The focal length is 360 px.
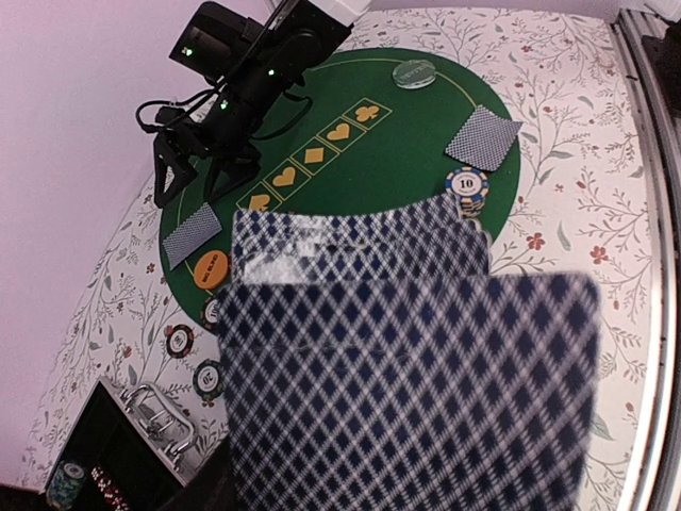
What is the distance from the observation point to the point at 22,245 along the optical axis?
37.9 cm

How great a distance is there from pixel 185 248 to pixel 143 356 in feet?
0.47

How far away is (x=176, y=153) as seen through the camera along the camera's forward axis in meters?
0.34

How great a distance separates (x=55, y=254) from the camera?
1.407 ft

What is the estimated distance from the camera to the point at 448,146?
0.37m

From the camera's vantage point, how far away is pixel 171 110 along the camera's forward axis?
1.273 feet

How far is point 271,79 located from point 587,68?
0.42 m

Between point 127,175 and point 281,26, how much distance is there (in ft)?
1.30

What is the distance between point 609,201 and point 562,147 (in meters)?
0.08

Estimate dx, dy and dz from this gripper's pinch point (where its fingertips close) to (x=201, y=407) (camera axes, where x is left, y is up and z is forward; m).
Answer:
(0.137, -0.105, 0.231)

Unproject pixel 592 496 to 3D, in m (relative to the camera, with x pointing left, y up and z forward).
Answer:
(-0.191, -0.184, 0.182)

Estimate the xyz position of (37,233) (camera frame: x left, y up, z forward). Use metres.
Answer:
(0.431, 0.025, 0.398)

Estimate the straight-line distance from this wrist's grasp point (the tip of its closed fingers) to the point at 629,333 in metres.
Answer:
0.28

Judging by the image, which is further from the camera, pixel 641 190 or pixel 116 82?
pixel 116 82

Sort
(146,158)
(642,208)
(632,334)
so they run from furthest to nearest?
(146,158) → (642,208) → (632,334)

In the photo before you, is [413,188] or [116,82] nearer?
[413,188]

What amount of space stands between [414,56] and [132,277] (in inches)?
20.41

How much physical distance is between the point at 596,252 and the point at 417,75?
323 millimetres

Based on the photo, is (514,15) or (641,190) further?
(514,15)

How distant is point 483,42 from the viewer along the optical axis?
460mm

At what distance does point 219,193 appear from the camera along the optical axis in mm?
455

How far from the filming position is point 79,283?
47.0cm

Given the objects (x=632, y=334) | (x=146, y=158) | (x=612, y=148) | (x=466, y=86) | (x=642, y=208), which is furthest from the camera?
(x=146, y=158)

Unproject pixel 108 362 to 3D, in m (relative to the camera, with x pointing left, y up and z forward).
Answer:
(0.300, -0.146, 0.393)

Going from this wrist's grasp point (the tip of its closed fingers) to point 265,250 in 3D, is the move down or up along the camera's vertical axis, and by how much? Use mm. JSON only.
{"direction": "up", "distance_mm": 52}

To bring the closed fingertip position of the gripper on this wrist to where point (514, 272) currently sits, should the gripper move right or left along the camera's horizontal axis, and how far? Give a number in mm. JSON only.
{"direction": "right", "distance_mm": 154}

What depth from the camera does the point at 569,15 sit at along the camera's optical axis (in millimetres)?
443
